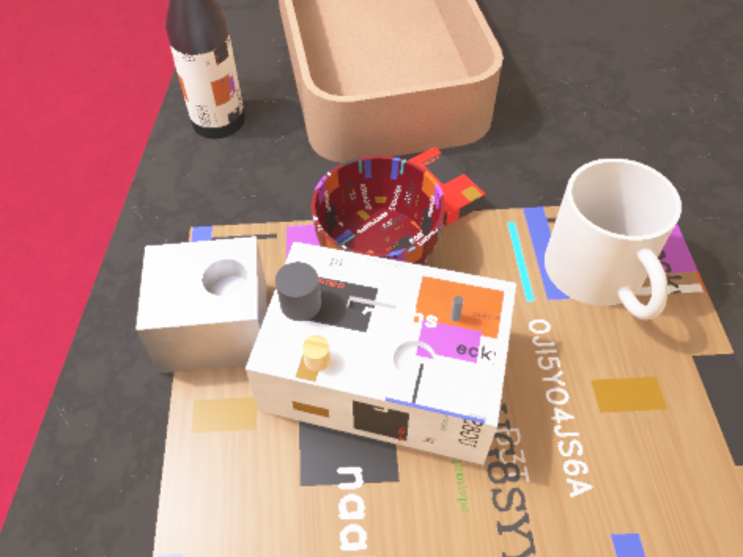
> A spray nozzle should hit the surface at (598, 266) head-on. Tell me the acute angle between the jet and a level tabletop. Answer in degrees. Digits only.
0
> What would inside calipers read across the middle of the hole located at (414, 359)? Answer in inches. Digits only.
1.1
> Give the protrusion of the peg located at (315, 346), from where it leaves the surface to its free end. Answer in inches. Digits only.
0.7
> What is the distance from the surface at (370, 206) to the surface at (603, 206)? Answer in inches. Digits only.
7.4
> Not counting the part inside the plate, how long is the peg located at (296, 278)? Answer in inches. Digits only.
1.2
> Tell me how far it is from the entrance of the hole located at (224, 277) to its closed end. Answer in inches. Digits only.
0.8
